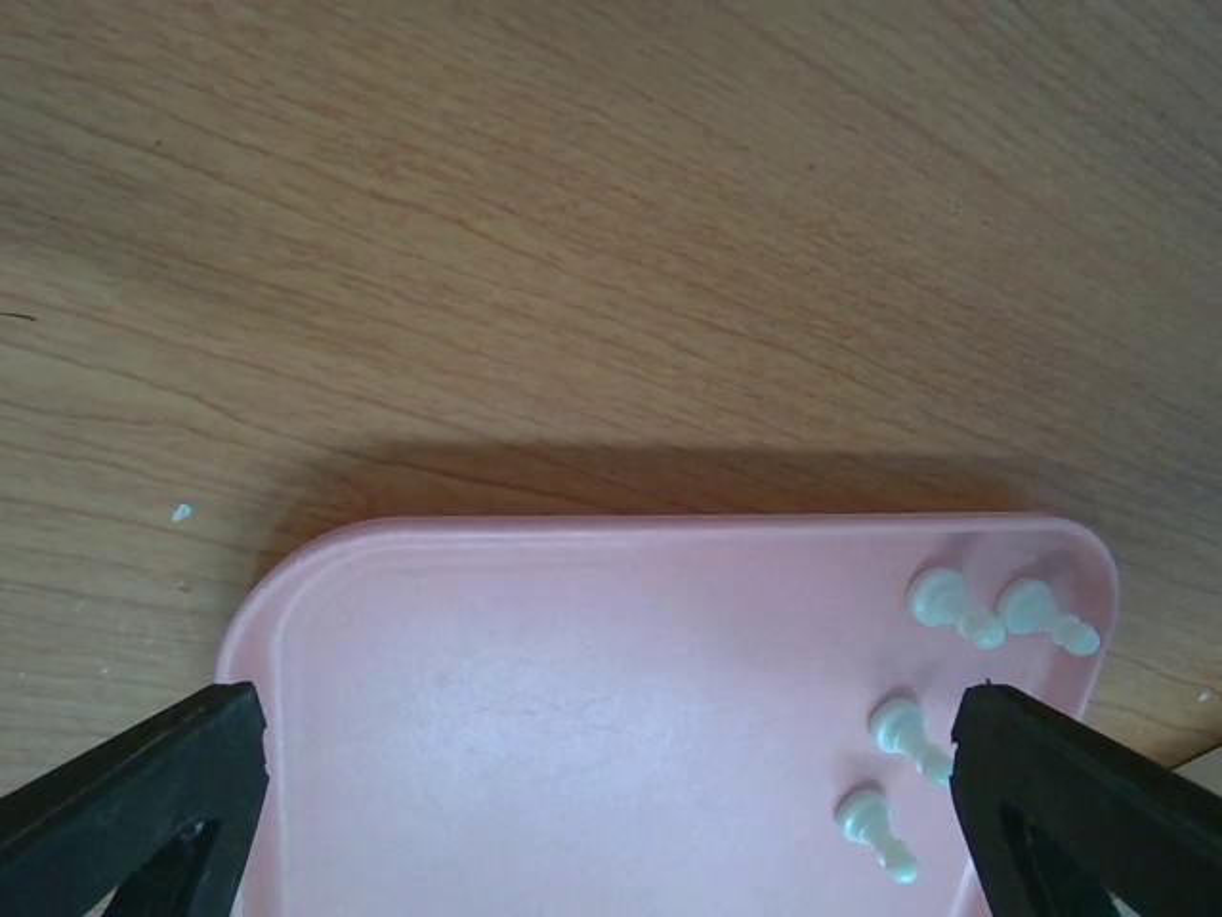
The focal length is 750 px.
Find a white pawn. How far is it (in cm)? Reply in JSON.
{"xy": [940, 600], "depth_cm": 18.9}
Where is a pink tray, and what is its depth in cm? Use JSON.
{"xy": [562, 717], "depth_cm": 17.7}
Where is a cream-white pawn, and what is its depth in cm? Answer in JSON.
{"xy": [1028, 610], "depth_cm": 19.8}
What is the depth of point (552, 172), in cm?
13.9
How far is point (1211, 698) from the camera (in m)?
0.247
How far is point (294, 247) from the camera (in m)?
0.131
